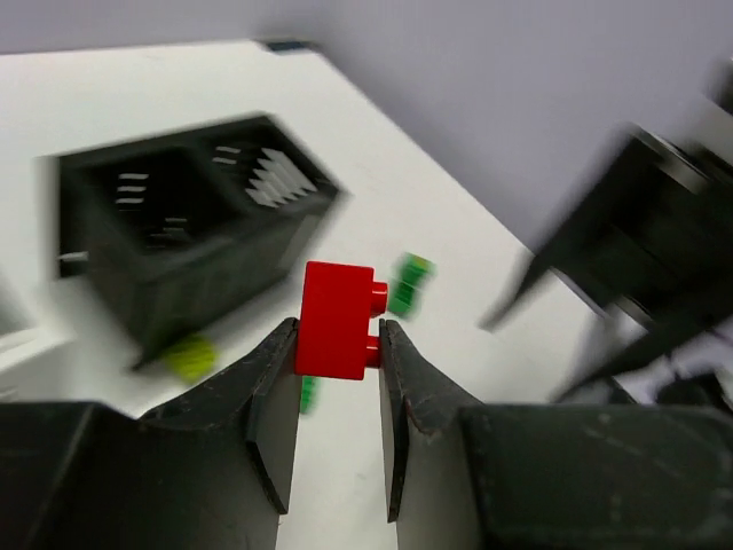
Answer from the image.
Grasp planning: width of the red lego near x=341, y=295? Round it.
About 2 centimeters.
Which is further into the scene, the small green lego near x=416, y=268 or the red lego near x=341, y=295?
The small green lego.
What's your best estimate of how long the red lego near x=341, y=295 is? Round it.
About 3 centimeters.
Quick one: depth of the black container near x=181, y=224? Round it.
About 38 centimeters.
